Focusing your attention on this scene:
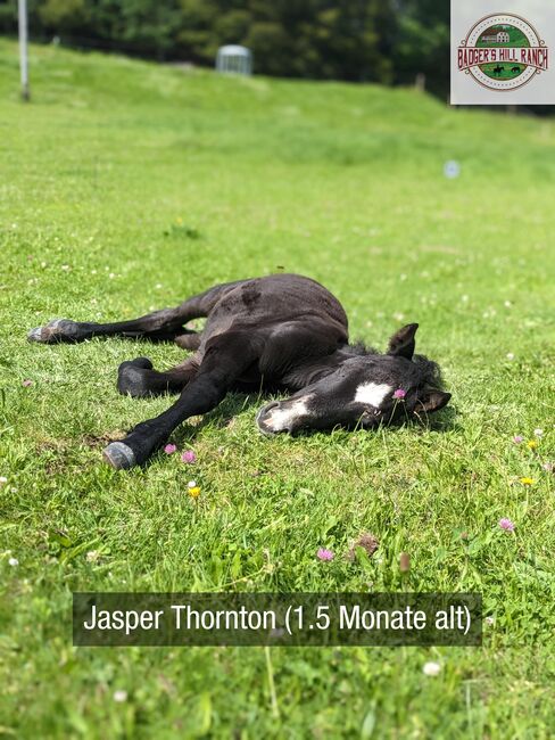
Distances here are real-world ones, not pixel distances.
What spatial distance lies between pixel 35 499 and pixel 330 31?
79.2 m

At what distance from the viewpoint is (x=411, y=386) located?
484 cm

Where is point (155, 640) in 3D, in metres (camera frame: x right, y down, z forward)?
(-0.48, 1.06, 2.72)

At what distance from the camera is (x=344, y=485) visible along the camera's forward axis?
14.1ft

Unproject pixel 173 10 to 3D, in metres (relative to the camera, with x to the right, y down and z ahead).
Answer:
(-10.31, -35.55, 68.56)

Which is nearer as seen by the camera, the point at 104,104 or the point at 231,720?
the point at 231,720

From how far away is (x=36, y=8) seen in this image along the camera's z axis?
2159 inches

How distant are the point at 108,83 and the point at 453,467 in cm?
3781

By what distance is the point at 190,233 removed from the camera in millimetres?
11555

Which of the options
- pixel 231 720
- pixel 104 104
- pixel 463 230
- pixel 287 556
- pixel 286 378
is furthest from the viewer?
pixel 104 104

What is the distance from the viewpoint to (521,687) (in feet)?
9.53

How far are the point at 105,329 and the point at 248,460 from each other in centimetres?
255

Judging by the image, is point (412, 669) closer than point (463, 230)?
Yes

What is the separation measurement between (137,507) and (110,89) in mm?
37009

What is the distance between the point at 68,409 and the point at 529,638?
3.13m

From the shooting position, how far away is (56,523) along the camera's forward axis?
11.5 feet

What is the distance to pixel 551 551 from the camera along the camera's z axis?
3.87 meters

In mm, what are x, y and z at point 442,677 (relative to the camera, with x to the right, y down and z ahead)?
(653, 1214, 2730)

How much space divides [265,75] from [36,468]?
71.3 m

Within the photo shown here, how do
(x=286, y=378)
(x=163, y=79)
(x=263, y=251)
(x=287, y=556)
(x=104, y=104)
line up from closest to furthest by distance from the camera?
(x=287, y=556) < (x=286, y=378) < (x=263, y=251) < (x=104, y=104) < (x=163, y=79)

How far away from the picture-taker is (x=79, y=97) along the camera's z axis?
2872 centimetres

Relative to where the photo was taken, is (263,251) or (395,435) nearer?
(395,435)

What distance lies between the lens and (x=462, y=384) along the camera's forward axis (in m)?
6.38
